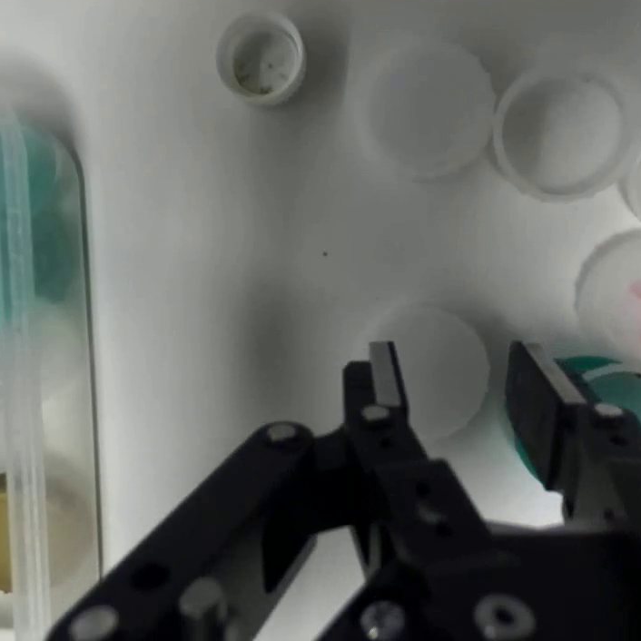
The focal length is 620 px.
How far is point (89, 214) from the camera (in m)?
0.204
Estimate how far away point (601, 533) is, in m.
0.091
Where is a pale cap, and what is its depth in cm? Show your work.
Position in the image: (446, 377)
Endpoints: (418, 306), (465, 426)
Size in the image = √((465 − 418)² + (426 − 306)²) = 129 px
True size ≈ 3.7 cm
Distance = focal length × true size / size in the image = 620 × 3.7 / 129 = 17.8 cm
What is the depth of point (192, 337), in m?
0.200
